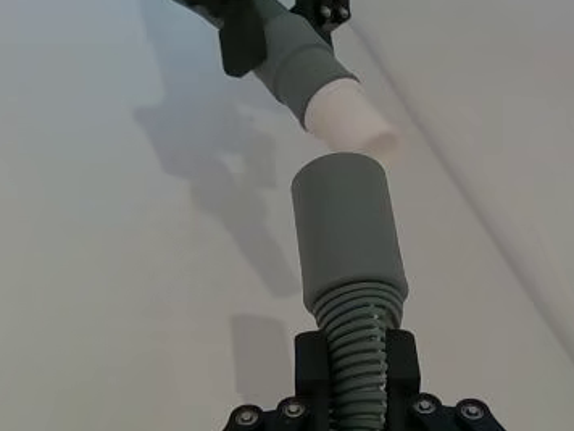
**Kindly provide the distance between the spot at pixel (x=358, y=407) and the spot at pixel (x=403, y=362). Use cm. Number only.**
1.6

**How far would I have to move to get from the spot at pixel (x=5, y=215) to the spot at pixel (x=158, y=141) in a straight line? Use cm. Number only.**
11.8

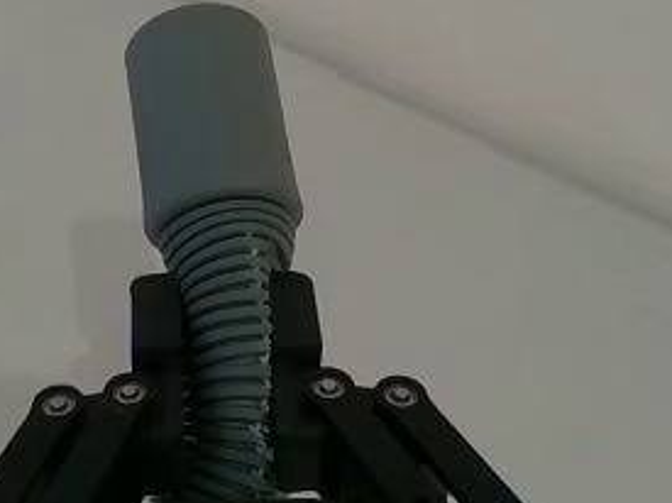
**Kindly provide the distance between the spot at pixel (x=661, y=435) and the spot at pixel (x=507, y=91). Use cm. Number only.**
17.0

**How far would I have to move to get from the spot at pixel (x=379, y=272) to the spot at pixel (x=485, y=264) in a straight line? Use cm. Number only.**
4.6

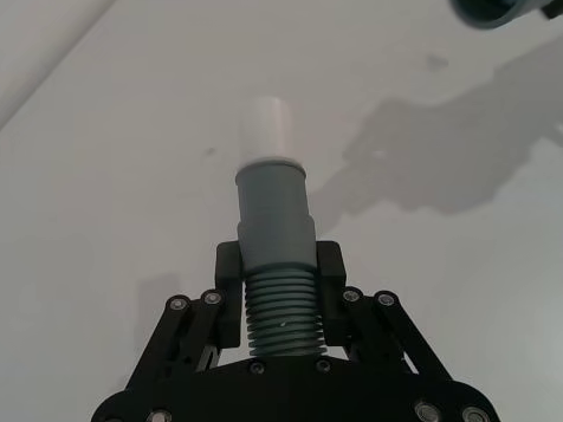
**Kindly provide the distance between the spot at pixel (x=39, y=396) and the spot at pixel (x=433, y=80). Use cm. Number only.**
34.5

**How far would I have to move to get from the spot at pixel (x=146, y=96) to the spot at pixel (x=348, y=247) in a straight line? Use cm. Number only.**
21.8

